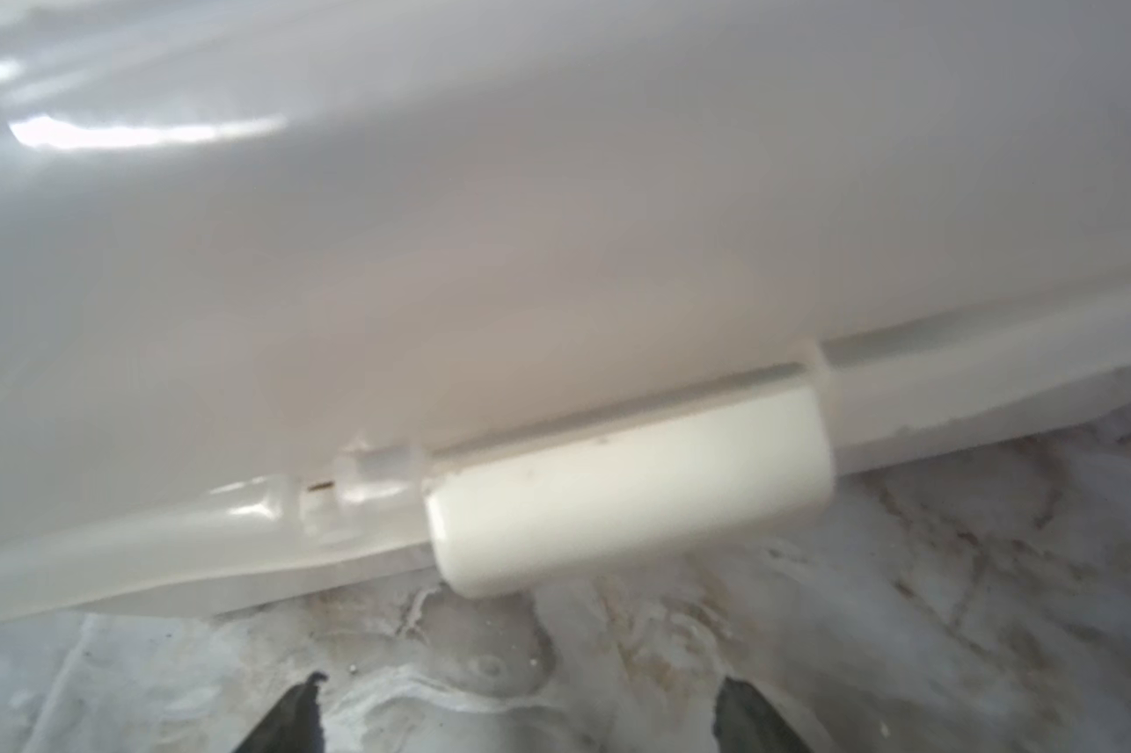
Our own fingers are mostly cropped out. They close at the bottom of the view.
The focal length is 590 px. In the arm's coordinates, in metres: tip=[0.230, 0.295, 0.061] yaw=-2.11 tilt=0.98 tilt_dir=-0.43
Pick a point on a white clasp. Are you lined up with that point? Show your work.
White clasp: pixel (632, 495)
Spot straight below the gripper: (554, 721)
Error right in the picture ≈ 0.018 m
Error up in the picture ≈ 0.020 m
Picture right, in the arm's axes = (cos(yaw), sin(yaw)) = (cos(-2.11), sin(-2.11)) = (-0.513, -0.858)
Picture up, in the arm's axes = (-sin(yaw), cos(yaw)) = (0.858, -0.513)
Move = error right * picture right + error up * picture up = 0.018 * (-0.513, -0.858) + 0.020 * (0.858, -0.513) = (0.008, -0.026) m
Target = tip + move = (0.230, 0.295) + (0.008, -0.026) = (0.238, 0.269) m
Length of the move = sqrt(0.008^2 + (-0.026)^2) = 0.027 m
Lined up (within 0.02 m)? 0.027 >= 0.02, so no
